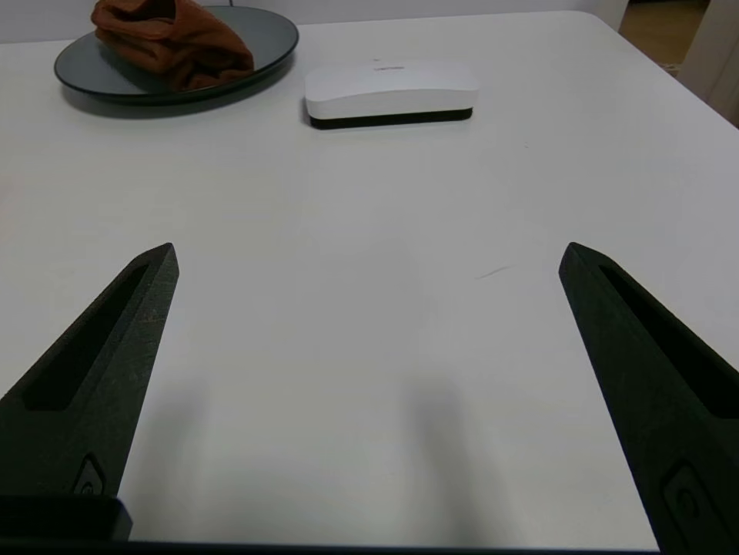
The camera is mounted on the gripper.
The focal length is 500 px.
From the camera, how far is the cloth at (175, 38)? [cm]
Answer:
37.6 centimetres
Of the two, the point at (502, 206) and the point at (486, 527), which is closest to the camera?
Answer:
the point at (486, 527)
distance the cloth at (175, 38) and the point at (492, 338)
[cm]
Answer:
32.8 centimetres
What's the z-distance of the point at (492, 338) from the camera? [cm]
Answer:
23.3 centimetres
